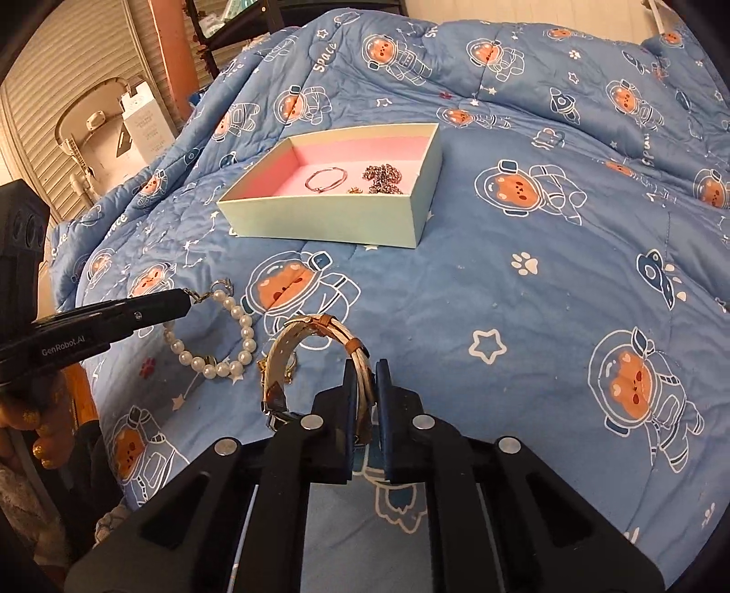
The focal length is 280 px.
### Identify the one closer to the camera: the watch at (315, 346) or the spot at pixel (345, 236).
watch at (315, 346)

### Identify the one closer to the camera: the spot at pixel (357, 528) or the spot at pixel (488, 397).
spot at pixel (357, 528)

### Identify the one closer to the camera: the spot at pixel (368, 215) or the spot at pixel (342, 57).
spot at pixel (368, 215)

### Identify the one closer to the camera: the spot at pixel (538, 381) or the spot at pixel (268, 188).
spot at pixel (538, 381)

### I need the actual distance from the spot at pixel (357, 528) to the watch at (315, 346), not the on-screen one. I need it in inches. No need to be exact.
4

